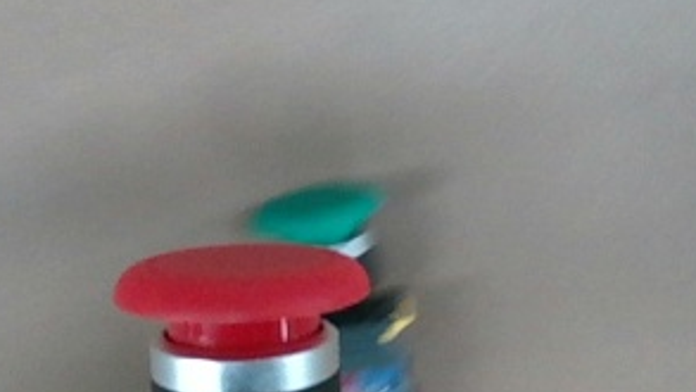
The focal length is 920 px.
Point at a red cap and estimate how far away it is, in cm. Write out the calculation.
Location: (245, 300)
Edge pixels: (115, 300), (359, 300)
Size in the image = 359 - 115 = 244 px
Physical size ~ 3.9 cm
Distance = focal length * physical size / size in the image = 920 * 3.9 / 244 = 14.7 cm
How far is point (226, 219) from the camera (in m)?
0.302
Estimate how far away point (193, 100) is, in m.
0.293
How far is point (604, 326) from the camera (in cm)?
29.9
